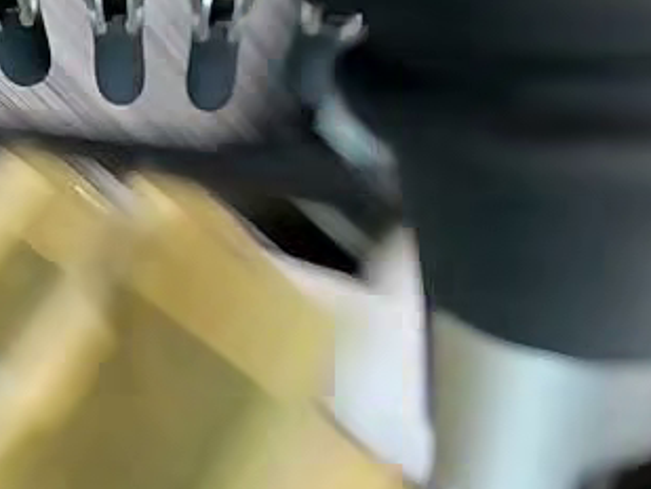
Q: Which has more distance from the camera: the spot at (x=416, y=47) or the spot at (x=441, y=422)?
A: spot at (x=441, y=422)
Q: distance from the spot at (x=504, y=317) to the spot at (x=546, y=294)? (in centimetres)
A: 0.5
Q: Camera-to-spot at (x=121, y=34) range? (in centimetres)
A: 16.5
